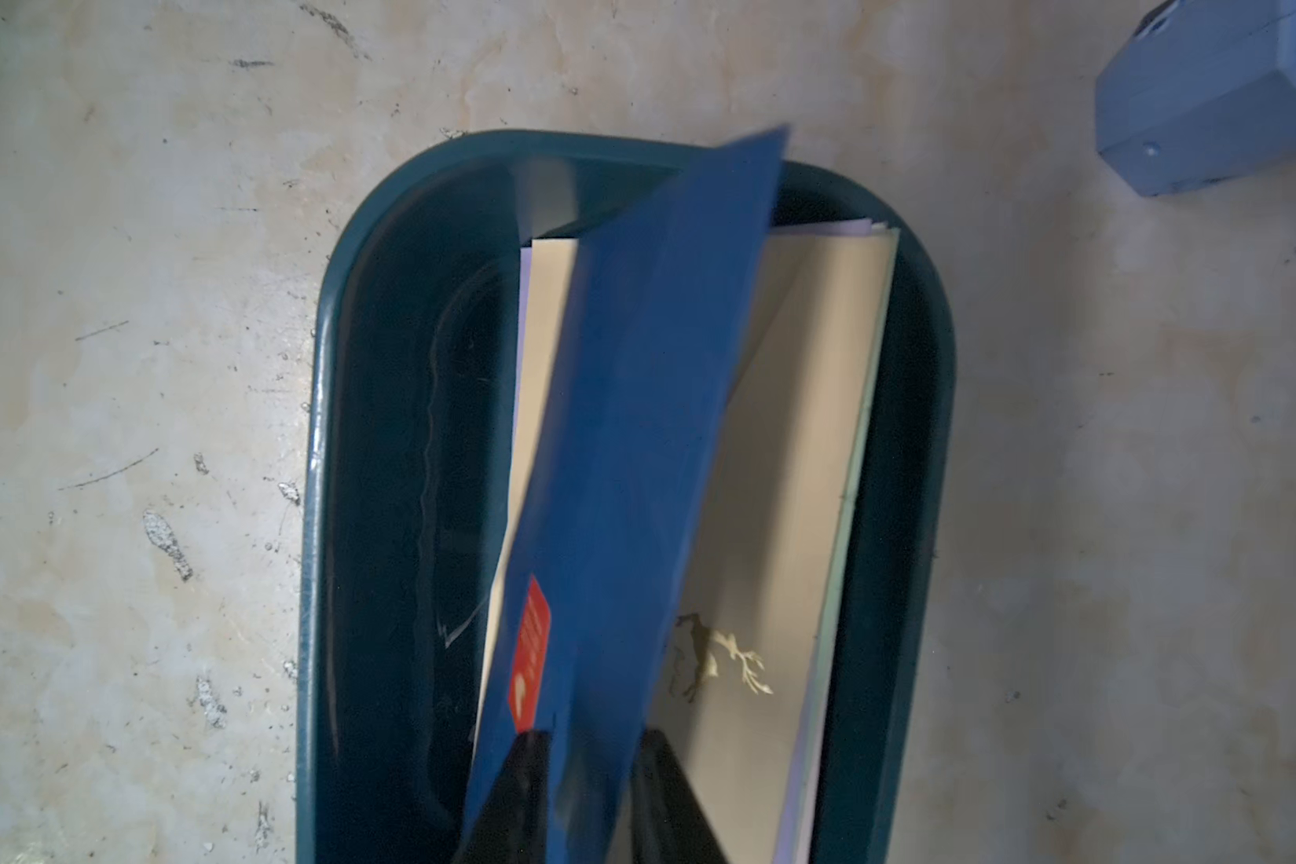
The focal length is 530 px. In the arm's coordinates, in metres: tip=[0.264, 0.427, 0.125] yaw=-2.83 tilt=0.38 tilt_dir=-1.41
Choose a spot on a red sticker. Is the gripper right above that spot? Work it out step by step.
Red sticker: pixel (532, 653)
Where the gripper would land: (574, 761)
Offset right in the picture ≈ -0.008 m
Offset up in the picture ≈ 0.006 m
Picture right, in the arm's axes = (cos(yaw), sin(yaw)) = (cos(-2.83), sin(-2.83)) = (-0.952, -0.307)
Picture up, in the arm's axes = (-sin(yaw), cos(yaw)) = (0.307, -0.952)
Move = offset right × picture right + offset up × picture up = -0.008 × (-0.952, -0.307) + 0.006 × (0.307, -0.952) = (0.009, -0.003) m
Goal = tip + move = (0.264, 0.427) + (0.009, -0.003) = (0.273, 0.424) m
Distance to move = √(0.009² + (-0.003)²) = 0.009 m
Lined up (within 0.02 m)? 0.009 < 0.02, so yes
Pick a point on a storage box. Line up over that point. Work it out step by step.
Storage box: pixel (367, 572)
Where the gripper would land: (574, 761)
Offset right in the picture ≈ -0.059 m
Offset up in the picture ≈ 0.013 m
Picture right, in the arm's axes = (cos(yaw), sin(yaw)) = (cos(-2.83), sin(-2.83)) = (-0.952, -0.307)
Picture up, in the arm's axes = (-sin(yaw), cos(yaw)) = (0.307, -0.952)
Move = offset right × picture right + offset up × picture up = -0.059 × (-0.952, -0.307) + 0.013 × (0.307, -0.952) = (0.060, 0.006) m
Goal = tip + move = (0.264, 0.427) + (0.060, 0.006) = (0.324, 0.433) m
Distance to move = √(0.060² + 0.006²) = 0.060 m
Lined up before the move (within 0.02 m)? 0.060 ≥ 0.02, so no
